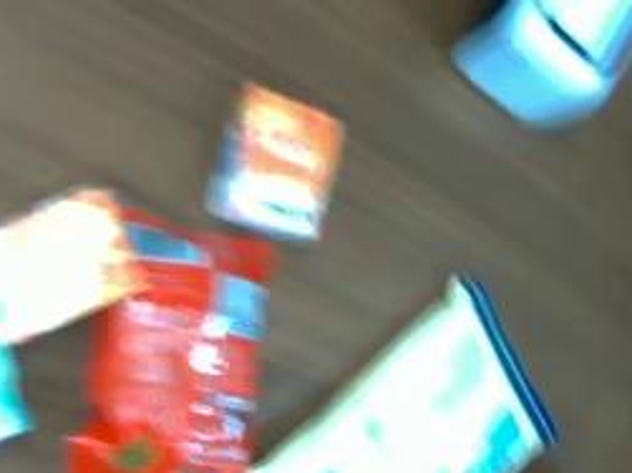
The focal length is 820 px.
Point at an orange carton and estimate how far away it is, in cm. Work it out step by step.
Location: (283, 139)
Opposite edges: (257, 231), (297, 101)
Apparent size = √((297 - 257)² + (231 - 101)²) = 136 px
Real size ≈ 7.6 cm
Distance from the camera = focal length × real size / apparent size = 820 × 7.6 / 136 = 45.8 cm
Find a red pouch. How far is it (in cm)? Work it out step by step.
Location: (159, 454)
Opposite edges: (95, 349), (254, 386)
Apparent size = √((254 - 95)² + (386 - 349)²) = 163 px
Real size ≈ 8.7 cm
Distance from the camera = focal length × real size / apparent size = 820 × 8.7 / 163 = 43.8 cm
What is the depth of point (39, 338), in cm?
41.5
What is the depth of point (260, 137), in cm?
44.9
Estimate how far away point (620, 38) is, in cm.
54.0
